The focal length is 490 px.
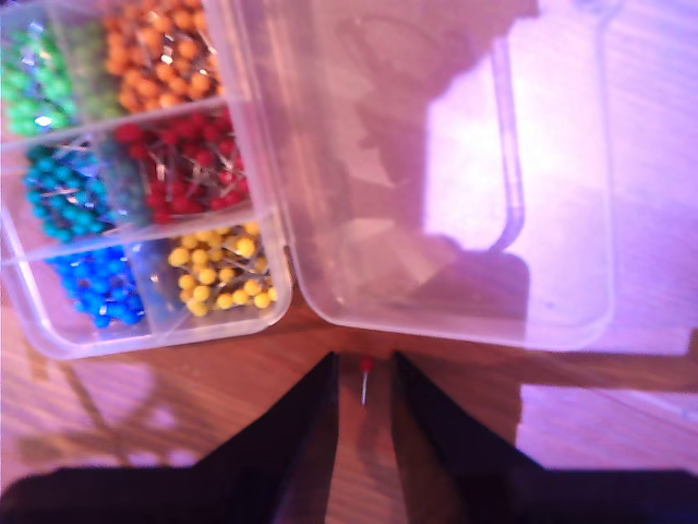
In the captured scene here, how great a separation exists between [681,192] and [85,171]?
138 millimetres

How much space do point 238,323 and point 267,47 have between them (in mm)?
63

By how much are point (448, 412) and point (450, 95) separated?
0.226ft

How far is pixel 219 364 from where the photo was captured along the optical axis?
0.137 metres

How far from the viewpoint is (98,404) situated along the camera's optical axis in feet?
0.475

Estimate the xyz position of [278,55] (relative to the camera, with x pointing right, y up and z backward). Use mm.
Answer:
(-17, 47, -110)

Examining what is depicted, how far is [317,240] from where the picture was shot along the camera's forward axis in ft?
0.396

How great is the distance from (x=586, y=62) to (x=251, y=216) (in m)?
0.081

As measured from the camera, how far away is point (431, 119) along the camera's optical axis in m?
0.114

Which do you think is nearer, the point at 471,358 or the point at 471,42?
the point at 471,42

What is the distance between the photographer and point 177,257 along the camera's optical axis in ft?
0.389

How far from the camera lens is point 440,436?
8.8cm

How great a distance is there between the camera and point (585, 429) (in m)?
0.132

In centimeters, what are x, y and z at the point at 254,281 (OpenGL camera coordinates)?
(-2.5, -0.4, -12.1)

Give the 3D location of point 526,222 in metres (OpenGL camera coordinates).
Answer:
(0.041, 0.010, -0.118)

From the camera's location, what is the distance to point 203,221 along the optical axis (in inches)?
4.57

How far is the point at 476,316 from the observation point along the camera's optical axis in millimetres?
126

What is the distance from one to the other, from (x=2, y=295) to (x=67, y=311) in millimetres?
21

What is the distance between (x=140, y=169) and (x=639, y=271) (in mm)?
120
